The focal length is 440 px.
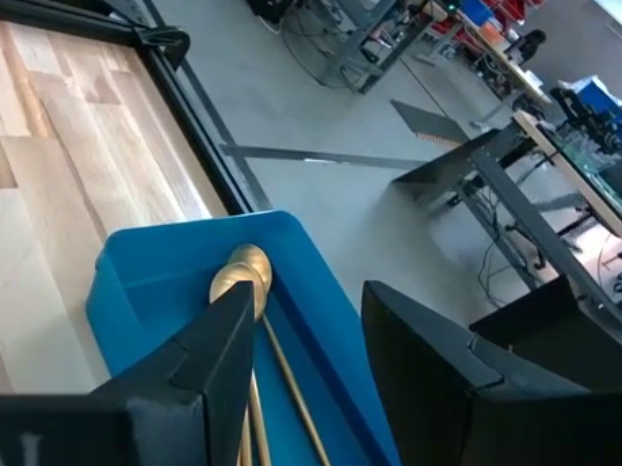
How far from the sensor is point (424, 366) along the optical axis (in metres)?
0.078

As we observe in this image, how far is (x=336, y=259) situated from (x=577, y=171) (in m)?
1.574

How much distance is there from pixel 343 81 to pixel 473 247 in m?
1.558

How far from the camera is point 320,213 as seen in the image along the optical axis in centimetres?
215.4

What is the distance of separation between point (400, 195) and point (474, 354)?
2865mm

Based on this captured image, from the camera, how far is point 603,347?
2107 millimetres

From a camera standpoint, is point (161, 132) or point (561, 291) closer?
point (161, 132)

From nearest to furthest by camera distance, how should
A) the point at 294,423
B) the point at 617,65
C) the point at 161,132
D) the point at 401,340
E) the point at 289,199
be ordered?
the point at 401,340
the point at 294,423
the point at 161,132
the point at 289,199
the point at 617,65

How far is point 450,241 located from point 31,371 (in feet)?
9.515

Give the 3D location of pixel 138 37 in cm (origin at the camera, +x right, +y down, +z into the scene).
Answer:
(-19.7, -22.4, 48.3)

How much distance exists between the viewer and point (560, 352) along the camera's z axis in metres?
2.175

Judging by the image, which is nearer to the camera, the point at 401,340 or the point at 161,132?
the point at 401,340

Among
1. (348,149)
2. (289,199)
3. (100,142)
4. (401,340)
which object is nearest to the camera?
(401,340)

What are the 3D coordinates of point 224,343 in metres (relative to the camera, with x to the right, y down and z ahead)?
(-0.014, 0.018, 0.071)

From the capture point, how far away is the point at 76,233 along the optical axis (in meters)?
0.317

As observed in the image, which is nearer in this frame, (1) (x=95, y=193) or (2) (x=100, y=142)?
(1) (x=95, y=193)

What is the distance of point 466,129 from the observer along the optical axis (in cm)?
462.2

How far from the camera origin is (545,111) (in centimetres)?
296.8

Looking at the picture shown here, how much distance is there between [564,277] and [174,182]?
2252 millimetres

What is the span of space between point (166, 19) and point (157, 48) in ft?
6.951

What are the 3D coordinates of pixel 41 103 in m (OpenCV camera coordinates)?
(-0.237, -0.114, 0.365)

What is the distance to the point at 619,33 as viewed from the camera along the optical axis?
436.8cm

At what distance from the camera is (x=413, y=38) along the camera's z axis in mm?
3228
